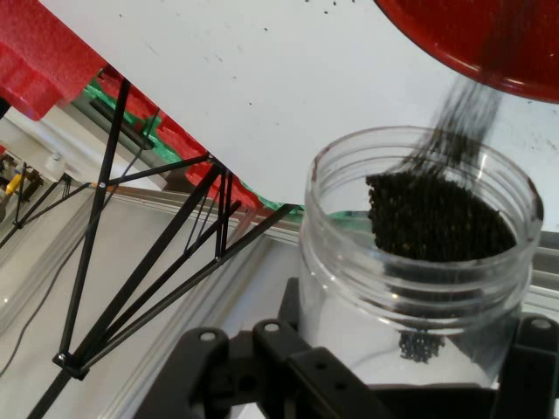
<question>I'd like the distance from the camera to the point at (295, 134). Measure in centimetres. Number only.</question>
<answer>56</answer>
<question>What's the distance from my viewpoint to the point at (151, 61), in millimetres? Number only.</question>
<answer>627</answer>
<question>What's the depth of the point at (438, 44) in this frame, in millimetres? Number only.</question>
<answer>235</answer>
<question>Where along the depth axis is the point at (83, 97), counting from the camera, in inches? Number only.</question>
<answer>46</answer>
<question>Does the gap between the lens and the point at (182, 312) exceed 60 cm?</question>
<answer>Yes</answer>
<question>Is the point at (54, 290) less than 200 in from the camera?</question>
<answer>Yes</answer>
